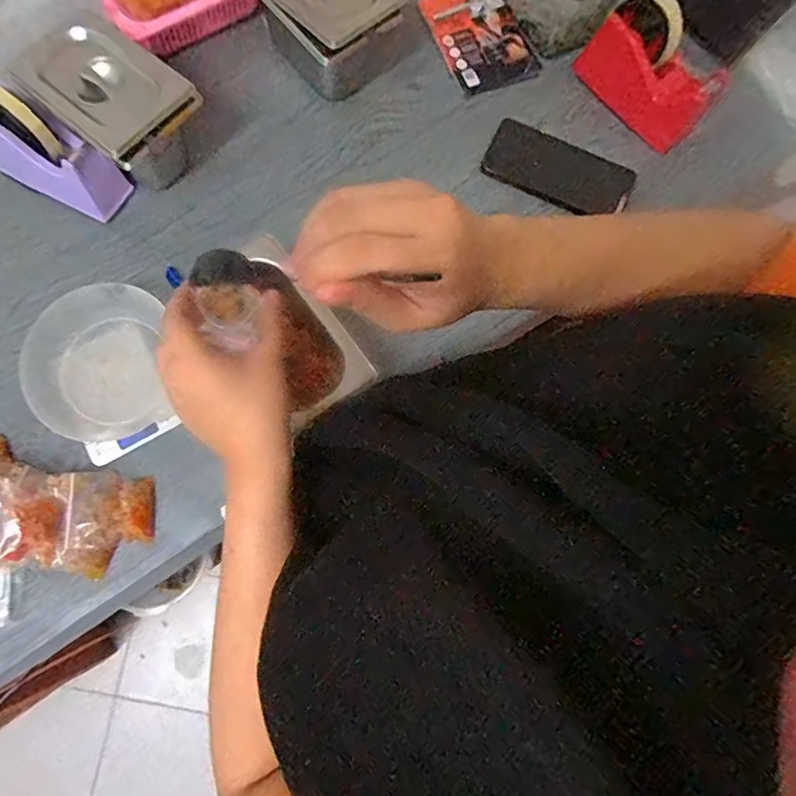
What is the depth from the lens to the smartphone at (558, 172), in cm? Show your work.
Edge pixels: (489, 143), (626, 202)
Physical size across the view ≈ 17.4 cm
Size in the image = √((626 - 489)² + (202 - 143)²) = 149 px
Focal length ≈ 530 px
Depth = focal length × physical size / size in the image = 530 × 17.4 / 149 = 61.9 cm
